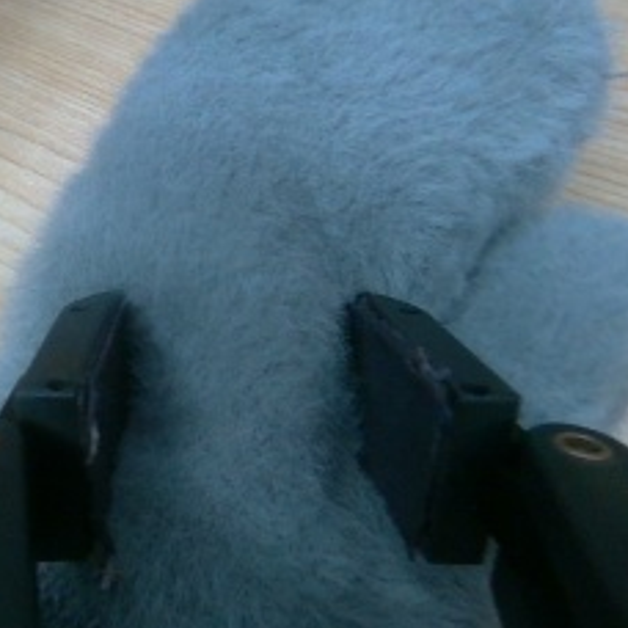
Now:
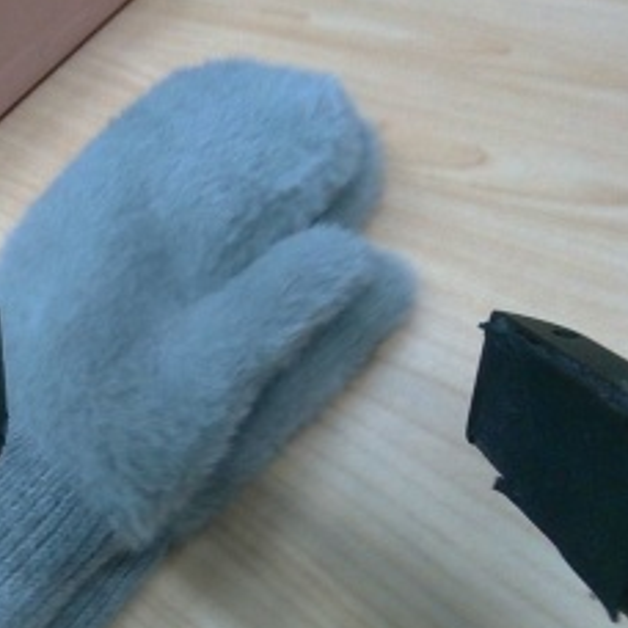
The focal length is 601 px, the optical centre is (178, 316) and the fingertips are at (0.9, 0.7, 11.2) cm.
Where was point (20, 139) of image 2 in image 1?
out of view
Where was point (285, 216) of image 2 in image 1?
[522, 204]
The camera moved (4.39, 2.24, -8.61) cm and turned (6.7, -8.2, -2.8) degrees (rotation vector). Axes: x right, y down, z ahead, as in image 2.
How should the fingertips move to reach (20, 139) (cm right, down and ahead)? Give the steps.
In image 1: out of view, so can't triangulate
Depth ≈ 30.8 cm
Right of the camera = (x - centre x) × depth / focal length = (20 - 178) × 30.8 / 601 = -8.1 cm
Down from the camera = (y - centre y) × depth / focal length = (139 - 316) × 30.8 / 601 = -9.1 cm
Offset = (right, down, depth) - fingertips = (-8.1, -9.1, 30.8) - (0.9, 0.7, 11.2) = (-9.0, -9.8, 19.6) cm
Would the fingertips close on that exact spot? no
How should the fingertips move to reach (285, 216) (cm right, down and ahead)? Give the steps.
In image 1: (522, 204)
Lens distortion: small
Without the rotation = (522, 204) rotated by (-6.7, 8.2, 2.8) degrees = (645, 289)
Disparity in x = 645 - 285 = 360 px
Pixels from centre = 645 - 178 = 467 px
Depth = (focal length × move right - pixels from centre × move ahead) / disparity = (601 × 4.39 - 467 × (-8.61)) / 360 = (2638.39 - (-4020.87)) / 360 = 6659.26 / 360 = 18.5 cm
Right of the camera = (x - centre x) × depth / focal length = (285 - 178) × 18.5 / 601 = 3.3 cm
Down from the camera = (y - centre y) × depth / focal length = (216 - 316) × 18.5 / 601 = -3.1 cm
Offset = (right, down, depth) - fingertips = (3.3, -3.1, 18.5) - (0.9, 0.7, 11.2) = (2.4, -3.8, 7.3) cm
Would the fingertips close on that exact spot? no
